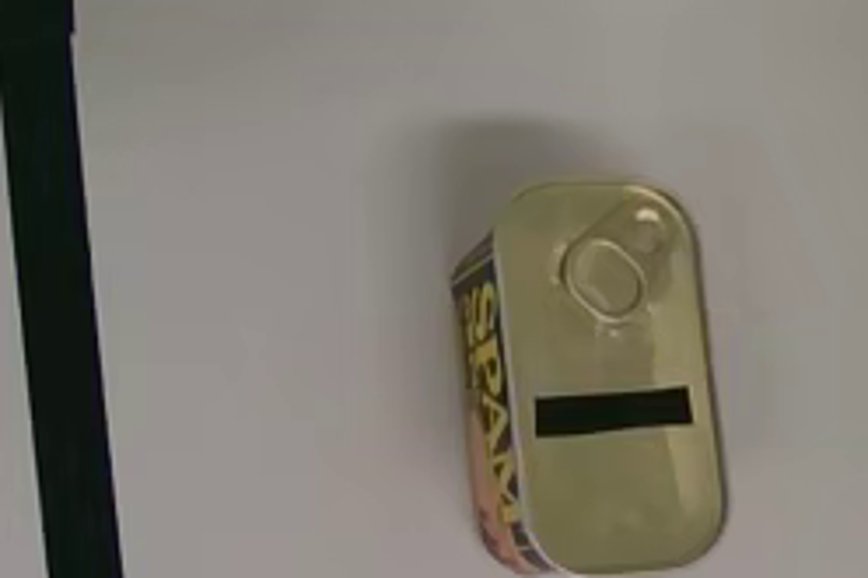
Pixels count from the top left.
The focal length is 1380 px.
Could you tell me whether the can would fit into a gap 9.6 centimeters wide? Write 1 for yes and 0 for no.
1
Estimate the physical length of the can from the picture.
9.8 centimeters
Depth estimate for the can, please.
34.3 centimeters
